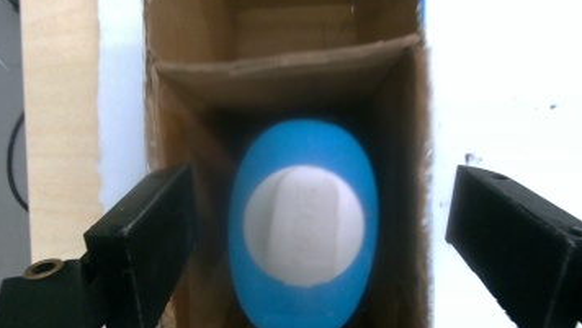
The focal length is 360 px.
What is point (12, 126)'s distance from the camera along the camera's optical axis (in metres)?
1.047

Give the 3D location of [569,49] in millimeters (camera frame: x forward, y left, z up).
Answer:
(278, -217, 89)

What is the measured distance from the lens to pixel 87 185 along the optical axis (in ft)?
1.057

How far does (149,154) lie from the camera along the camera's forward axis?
12.9 cm

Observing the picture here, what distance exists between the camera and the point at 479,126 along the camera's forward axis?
280mm

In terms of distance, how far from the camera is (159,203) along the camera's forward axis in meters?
0.080

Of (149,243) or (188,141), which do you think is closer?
(149,243)

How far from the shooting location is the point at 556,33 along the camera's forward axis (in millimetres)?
280

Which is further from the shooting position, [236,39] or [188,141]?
[236,39]

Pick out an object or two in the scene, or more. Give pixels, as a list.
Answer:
- white cap (301, 229)

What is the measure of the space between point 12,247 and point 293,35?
116.6cm

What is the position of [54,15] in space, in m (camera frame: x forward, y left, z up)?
(0.330, 0.220, 0.139)

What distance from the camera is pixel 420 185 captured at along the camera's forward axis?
4.78 inches

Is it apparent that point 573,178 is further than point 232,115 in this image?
Yes

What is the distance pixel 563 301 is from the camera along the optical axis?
0.225ft

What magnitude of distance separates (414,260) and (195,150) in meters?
0.104

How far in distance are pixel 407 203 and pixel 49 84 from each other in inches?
13.58

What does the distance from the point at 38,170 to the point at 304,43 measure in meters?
0.272
